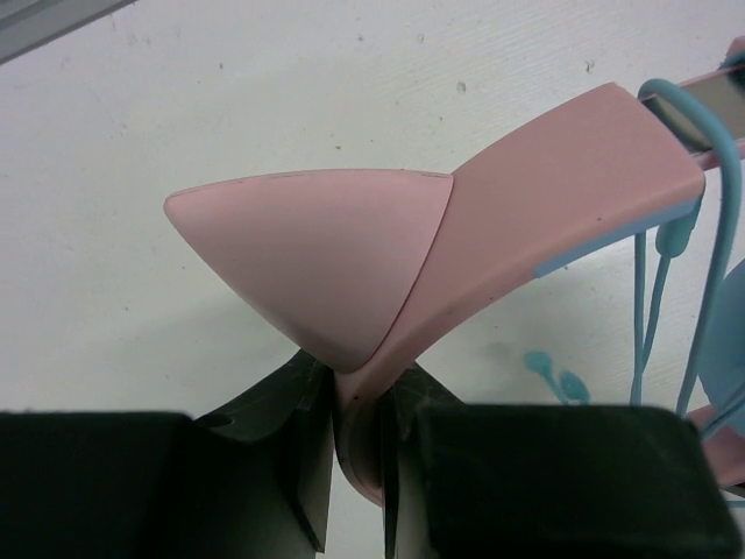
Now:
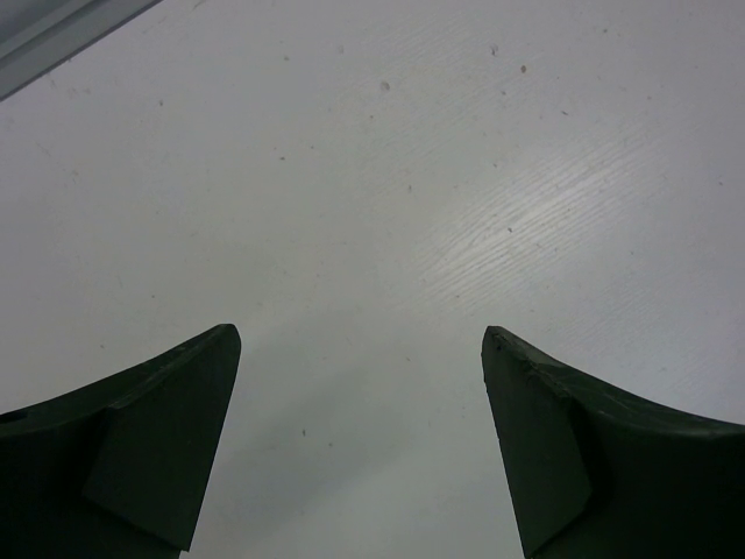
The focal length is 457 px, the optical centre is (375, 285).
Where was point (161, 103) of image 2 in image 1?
[221, 65]
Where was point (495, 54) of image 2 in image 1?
[589, 70]
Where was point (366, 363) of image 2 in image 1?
hidden
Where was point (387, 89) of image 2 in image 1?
[463, 90]
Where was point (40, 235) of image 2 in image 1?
[80, 185]
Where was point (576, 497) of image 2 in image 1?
on the gripper
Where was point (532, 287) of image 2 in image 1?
[577, 331]
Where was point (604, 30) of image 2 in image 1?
[721, 62]
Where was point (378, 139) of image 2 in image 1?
[444, 144]
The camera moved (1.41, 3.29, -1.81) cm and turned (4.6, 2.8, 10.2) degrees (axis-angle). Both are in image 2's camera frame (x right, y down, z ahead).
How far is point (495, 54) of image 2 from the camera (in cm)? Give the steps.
Same point in image 1: (589, 70)
Lens distortion: small
With the camera's turn undone = (589, 70) rotated by (-4.6, -2.8, -10.2) degrees = (520, 86)
Shift in y = 86 − 54 = 32 px
Pixels from centre = 86 − 285 = -199 px
Depth = (focal length × move down − pixels from centre × move ahead) ÷ shift = (457 × 3.29 − (-199) × (-1.81)) ÷ 32 = (1503.53 − 360.19) ÷ 32 = 1143.34 ÷ 32 = 35.7 cm
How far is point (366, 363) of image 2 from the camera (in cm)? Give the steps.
Same point in image 1: hidden, so can't triangulate
Depth by eye ≈ 34.4 cm
